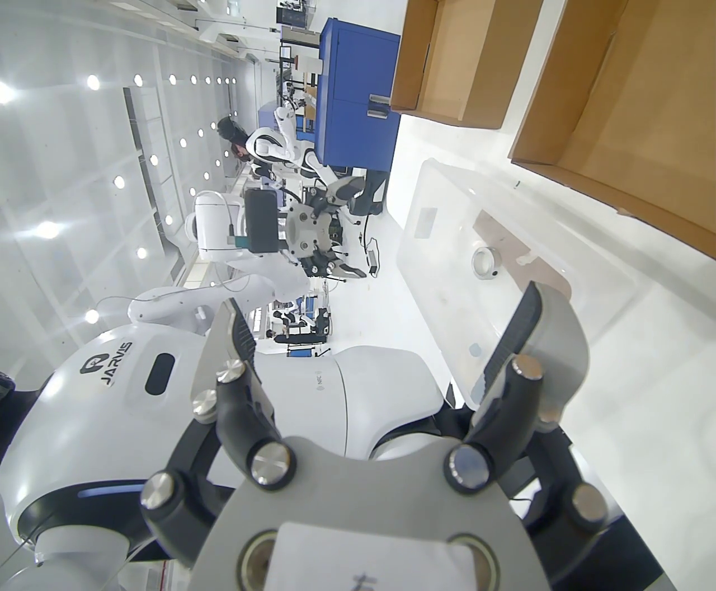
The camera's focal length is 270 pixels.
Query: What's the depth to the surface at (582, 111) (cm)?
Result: approximately 26.2 cm
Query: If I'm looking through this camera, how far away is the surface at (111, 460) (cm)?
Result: approximately 25.8 cm
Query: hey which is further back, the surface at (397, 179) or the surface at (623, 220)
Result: the surface at (397, 179)
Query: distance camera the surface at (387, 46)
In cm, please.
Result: approximately 120.9 cm
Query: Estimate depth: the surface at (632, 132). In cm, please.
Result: approximately 22.5 cm
